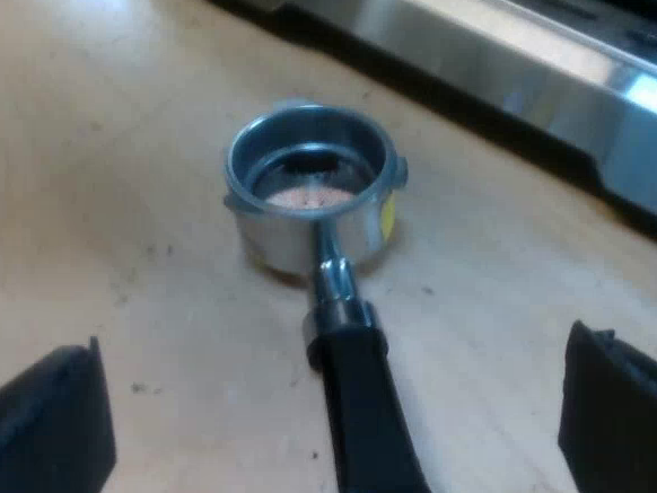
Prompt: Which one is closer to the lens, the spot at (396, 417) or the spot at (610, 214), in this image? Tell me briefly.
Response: The spot at (396, 417).

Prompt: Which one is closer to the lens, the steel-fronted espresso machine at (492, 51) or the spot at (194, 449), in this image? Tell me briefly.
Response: The spot at (194, 449).

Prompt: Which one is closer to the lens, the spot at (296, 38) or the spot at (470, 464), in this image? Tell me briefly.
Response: The spot at (470, 464).

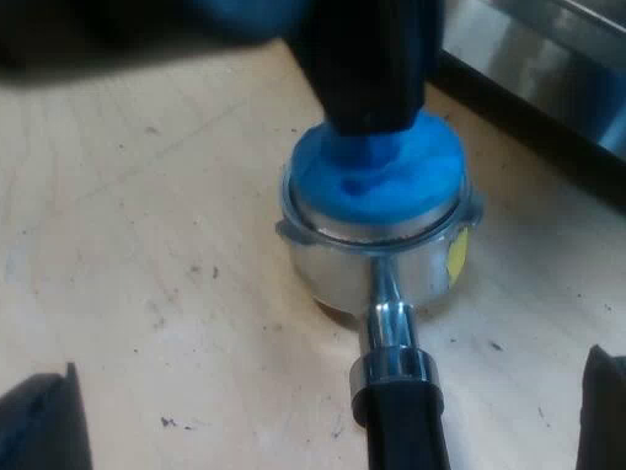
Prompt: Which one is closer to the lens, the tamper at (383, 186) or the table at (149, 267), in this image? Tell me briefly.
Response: The tamper.

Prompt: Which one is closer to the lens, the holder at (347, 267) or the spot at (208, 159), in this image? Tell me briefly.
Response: The holder at (347, 267).

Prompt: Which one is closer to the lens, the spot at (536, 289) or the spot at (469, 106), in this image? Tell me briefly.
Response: The spot at (536, 289).

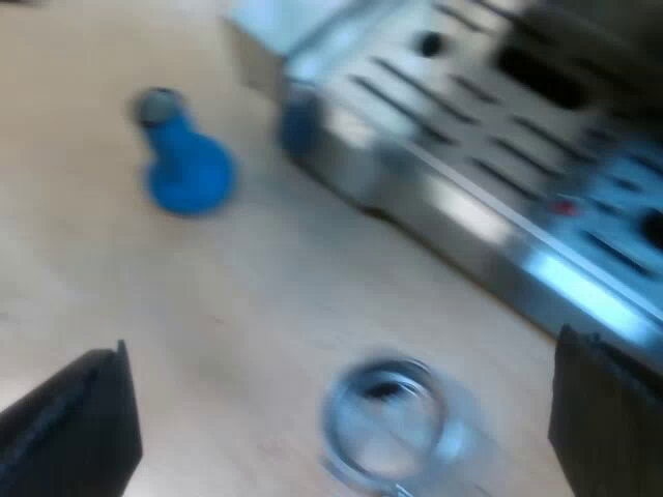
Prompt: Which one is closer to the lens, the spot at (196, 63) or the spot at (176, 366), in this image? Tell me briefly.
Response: The spot at (176, 366).

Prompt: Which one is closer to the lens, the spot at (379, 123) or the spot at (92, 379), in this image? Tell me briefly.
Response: The spot at (92, 379).

